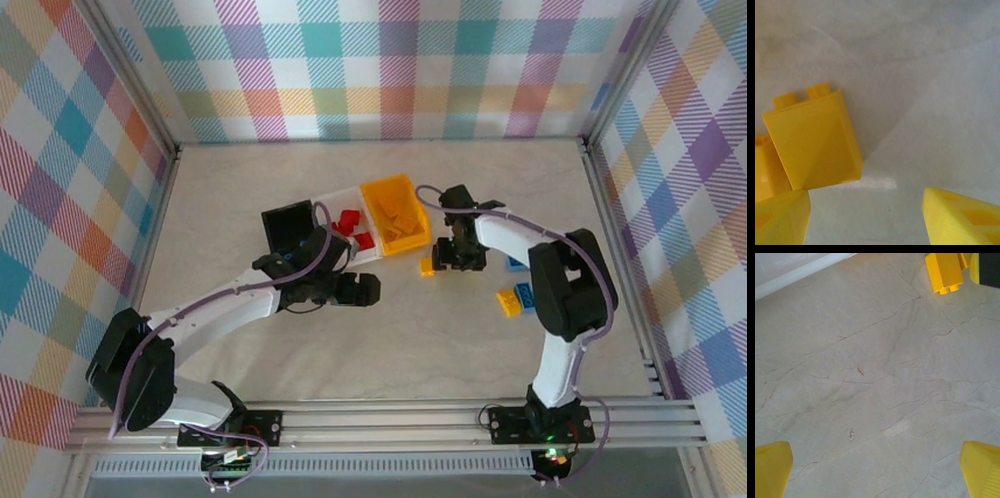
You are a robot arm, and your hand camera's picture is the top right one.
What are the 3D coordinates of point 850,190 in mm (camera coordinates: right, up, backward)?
(-14, -36, -104)

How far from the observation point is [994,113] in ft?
0.302

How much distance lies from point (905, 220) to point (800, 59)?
97 millimetres

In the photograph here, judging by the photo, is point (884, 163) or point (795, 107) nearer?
point (795, 107)

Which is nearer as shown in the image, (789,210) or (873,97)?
(789,210)

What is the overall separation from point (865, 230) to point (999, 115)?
0.089 m

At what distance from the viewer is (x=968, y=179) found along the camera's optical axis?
0.332ft

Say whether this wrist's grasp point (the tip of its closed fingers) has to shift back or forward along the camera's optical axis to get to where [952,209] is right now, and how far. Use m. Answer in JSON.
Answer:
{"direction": "back", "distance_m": 0.022}

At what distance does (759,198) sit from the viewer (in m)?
0.088

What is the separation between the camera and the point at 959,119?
0.305ft

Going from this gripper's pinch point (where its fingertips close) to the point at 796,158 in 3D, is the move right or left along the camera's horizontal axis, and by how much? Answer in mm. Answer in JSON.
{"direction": "left", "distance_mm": 29}

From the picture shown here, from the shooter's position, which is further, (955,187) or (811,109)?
(955,187)

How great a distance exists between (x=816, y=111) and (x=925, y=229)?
0.086 metres

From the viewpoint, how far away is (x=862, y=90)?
0.294 feet

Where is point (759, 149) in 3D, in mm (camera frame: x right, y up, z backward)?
(-50, -11, -82)

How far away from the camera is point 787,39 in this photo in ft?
0.275

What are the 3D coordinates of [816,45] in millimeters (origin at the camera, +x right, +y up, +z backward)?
(-26, 33, -84)

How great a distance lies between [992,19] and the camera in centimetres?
8.1

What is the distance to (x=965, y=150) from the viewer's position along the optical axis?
0.097 metres

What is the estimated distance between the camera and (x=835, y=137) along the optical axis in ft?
0.263

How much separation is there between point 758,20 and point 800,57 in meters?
0.023

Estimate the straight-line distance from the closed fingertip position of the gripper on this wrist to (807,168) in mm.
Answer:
30

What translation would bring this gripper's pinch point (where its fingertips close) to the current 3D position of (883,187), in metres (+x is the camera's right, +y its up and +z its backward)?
(0.009, 0.002, -0.011)

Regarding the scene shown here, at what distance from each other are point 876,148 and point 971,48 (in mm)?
59

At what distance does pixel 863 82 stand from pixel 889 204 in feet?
0.213
